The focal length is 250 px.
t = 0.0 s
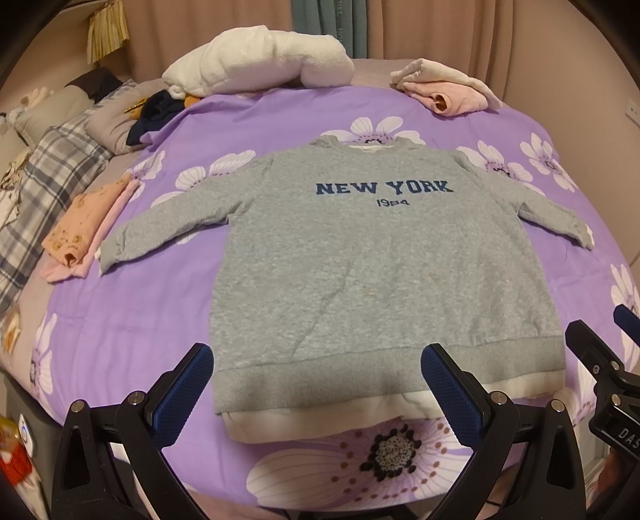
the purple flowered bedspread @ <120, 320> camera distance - 23.5 centimetres
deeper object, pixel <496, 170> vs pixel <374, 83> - Pixel <374, 83>
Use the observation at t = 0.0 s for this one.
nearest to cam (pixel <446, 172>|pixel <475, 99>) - Pixel <446, 172>
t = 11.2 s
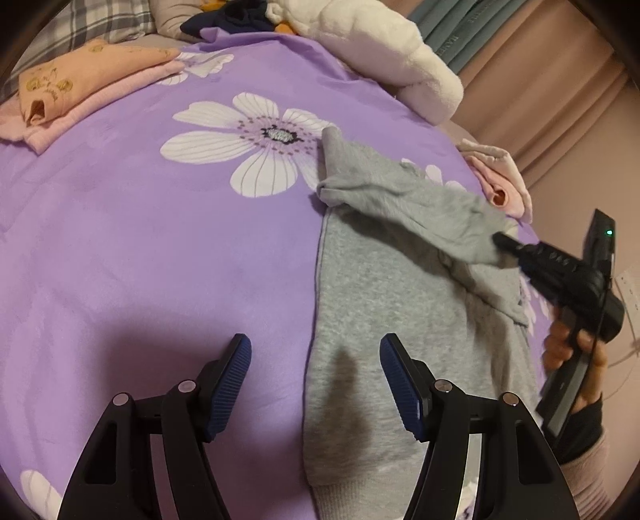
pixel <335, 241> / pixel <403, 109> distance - 46.4 centimetres
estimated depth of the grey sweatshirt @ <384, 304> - 18.2 centimetres
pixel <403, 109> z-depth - 44.4 centimetres
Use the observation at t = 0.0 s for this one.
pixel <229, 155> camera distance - 44.7 centimetres
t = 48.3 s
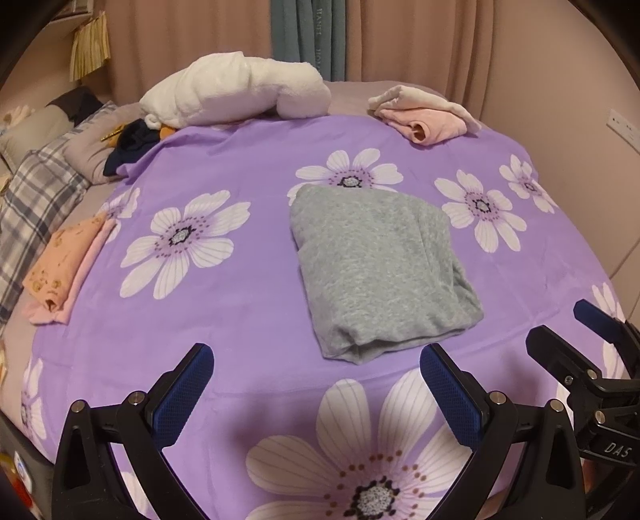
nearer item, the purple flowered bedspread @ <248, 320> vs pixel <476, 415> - Pixel <476, 415>
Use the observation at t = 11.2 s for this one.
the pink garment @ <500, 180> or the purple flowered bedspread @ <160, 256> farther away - The pink garment
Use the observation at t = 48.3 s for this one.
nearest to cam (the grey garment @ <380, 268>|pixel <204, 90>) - The grey garment @ <380, 268>
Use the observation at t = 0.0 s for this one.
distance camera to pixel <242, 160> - 42.6 centimetres
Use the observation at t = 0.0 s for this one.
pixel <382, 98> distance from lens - 49.5 centimetres
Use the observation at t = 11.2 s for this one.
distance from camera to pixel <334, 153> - 22.4 centimetres
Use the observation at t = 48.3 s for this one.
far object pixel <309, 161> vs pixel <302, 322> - Pixel <309, 161>
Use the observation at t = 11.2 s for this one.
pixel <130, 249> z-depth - 11.3 centimetres
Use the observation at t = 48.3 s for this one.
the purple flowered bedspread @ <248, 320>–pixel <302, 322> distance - 6.1 centimetres
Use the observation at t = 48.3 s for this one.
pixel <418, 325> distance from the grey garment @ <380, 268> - 6.7 centimetres
